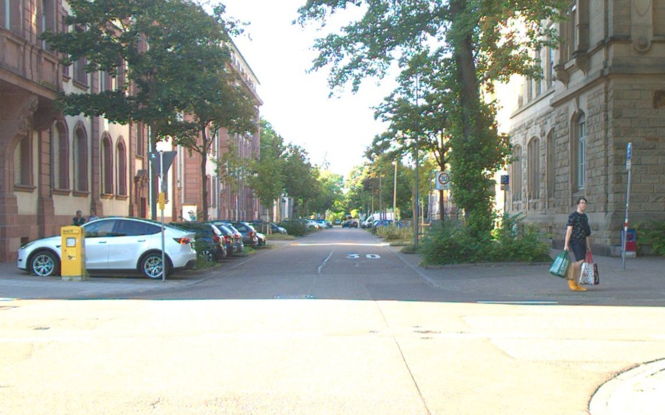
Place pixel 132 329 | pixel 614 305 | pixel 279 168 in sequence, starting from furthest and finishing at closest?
pixel 279 168 > pixel 614 305 > pixel 132 329

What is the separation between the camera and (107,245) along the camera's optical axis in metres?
25.7

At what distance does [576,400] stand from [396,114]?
34298mm

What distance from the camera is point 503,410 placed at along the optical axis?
295 inches

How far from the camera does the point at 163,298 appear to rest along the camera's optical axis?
19.0 m

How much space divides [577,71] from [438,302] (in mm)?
20767

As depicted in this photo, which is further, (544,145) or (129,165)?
(129,165)

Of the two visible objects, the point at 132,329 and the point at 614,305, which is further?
the point at 614,305

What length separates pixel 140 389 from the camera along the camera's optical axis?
860cm

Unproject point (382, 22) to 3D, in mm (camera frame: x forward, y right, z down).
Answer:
(28616, 1532, -5360)

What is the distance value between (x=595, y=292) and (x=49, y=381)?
511 inches

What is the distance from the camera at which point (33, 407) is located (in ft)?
26.1

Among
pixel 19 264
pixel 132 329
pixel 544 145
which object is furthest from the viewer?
pixel 544 145

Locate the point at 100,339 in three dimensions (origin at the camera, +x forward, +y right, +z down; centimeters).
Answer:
(1247, -301, 164)

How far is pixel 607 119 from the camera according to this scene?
31607 millimetres

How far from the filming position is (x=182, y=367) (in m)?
9.88

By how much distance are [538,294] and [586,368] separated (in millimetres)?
9475

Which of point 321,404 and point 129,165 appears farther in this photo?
point 129,165

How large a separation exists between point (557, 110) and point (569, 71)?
2.95m

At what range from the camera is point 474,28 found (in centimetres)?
2724

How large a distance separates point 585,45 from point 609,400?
27.4m

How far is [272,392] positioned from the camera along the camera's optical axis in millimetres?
8325

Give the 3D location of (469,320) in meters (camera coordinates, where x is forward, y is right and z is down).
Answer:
(14.07, 2.07, 1.63)
